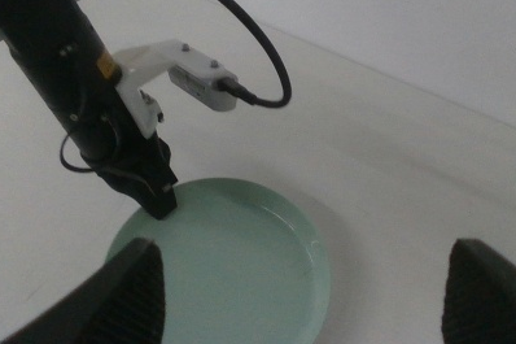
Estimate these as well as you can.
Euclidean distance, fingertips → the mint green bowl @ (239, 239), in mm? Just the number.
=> 437
